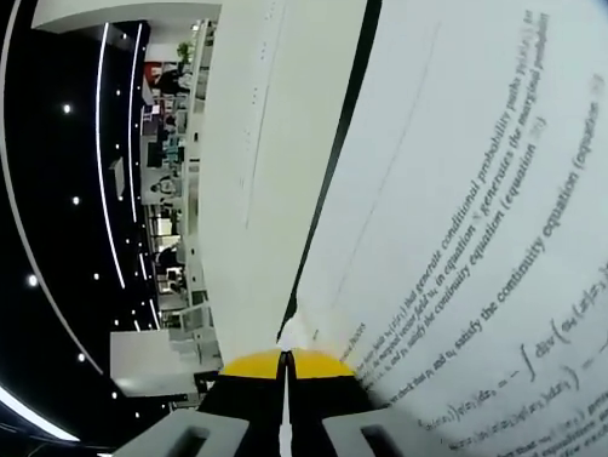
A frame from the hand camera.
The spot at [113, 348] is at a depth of 3.22 m.
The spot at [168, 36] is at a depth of 4.13 m.
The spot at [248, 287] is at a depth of 0.23 m.
